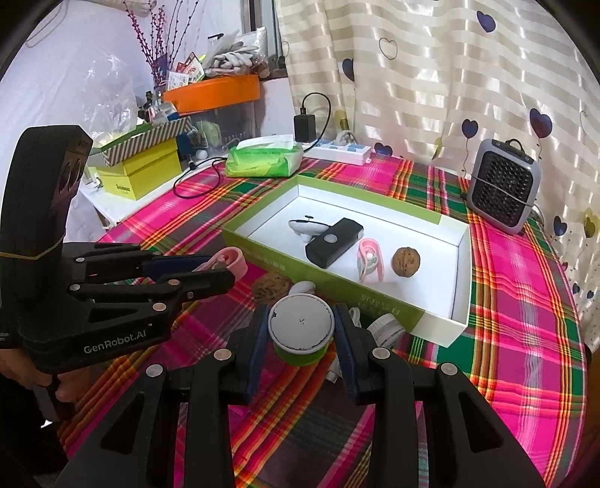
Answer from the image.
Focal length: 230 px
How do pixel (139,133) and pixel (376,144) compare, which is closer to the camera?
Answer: It looks like pixel (139,133) is nearer.
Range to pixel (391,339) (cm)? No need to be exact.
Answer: That's 14 centimeters.
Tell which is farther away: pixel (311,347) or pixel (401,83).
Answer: That's pixel (401,83).
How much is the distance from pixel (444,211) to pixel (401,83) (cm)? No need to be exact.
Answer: roughly 30 centimeters
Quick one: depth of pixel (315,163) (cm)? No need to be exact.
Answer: Estimated at 46 centimeters.
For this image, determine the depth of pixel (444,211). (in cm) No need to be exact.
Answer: Looks like 31 centimeters.
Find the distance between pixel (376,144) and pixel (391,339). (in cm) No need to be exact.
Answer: The distance is about 49 centimeters.
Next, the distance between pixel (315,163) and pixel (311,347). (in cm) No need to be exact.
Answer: The distance is about 43 centimeters.
